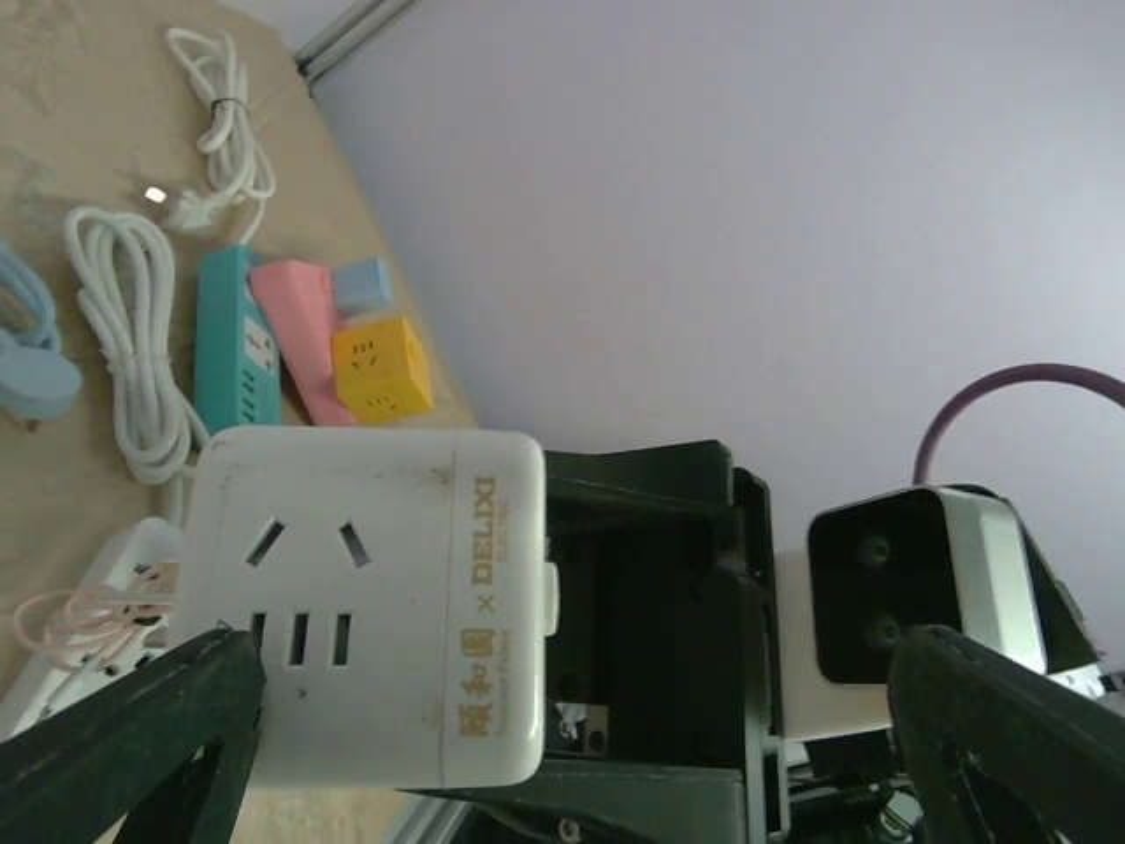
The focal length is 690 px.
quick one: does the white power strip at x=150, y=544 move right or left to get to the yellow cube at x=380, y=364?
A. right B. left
A.
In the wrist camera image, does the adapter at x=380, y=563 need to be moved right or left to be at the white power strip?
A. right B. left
B.
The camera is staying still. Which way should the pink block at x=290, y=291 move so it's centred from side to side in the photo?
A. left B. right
B.
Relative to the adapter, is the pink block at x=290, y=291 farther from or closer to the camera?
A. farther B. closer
A.
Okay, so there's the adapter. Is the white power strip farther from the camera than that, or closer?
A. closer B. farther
B.
